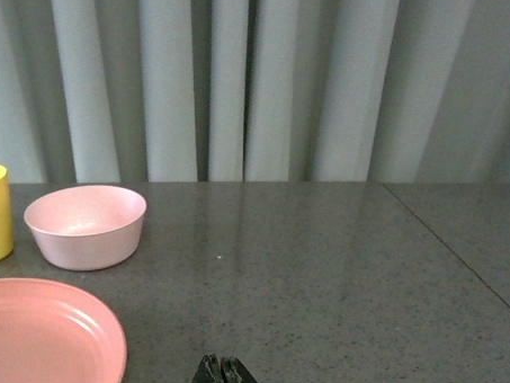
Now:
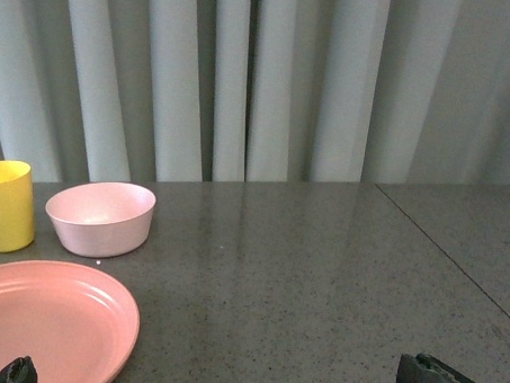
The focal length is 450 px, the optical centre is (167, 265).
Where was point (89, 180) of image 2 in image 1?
[75, 180]
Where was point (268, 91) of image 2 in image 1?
[268, 85]
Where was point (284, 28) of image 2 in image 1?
[286, 15]
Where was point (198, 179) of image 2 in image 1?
[193, 179]
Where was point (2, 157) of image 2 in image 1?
out of view
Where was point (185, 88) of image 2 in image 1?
[178, 81]
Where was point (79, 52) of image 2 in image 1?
[62, 42]
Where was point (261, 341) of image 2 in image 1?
[266, 373]
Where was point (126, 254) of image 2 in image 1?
[114, 266]
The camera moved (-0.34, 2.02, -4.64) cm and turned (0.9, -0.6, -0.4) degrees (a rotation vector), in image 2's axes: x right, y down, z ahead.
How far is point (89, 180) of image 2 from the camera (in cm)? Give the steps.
In image 1: (75, 180)
Lens distortion: small
Corrected for the turn = (75, 180) rotated by (-0.9, 0.6, 0.4) degrees = (81, 187)
Disparity in x = 81 − 89 = -8 px, too small to triangulate
Depth ≈ 72.7 cm
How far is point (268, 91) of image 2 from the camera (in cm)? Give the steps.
In image 1: (268, 85)
Lens distortion: small
Corrected for the turn = (268, 85) rotated by (-0.9, 0.6, 0.4) degrees = (274, 93)
Disparity in x = 274 − 268 = 6 px, too small to triangulate
Depth ≈ 62.3 cm
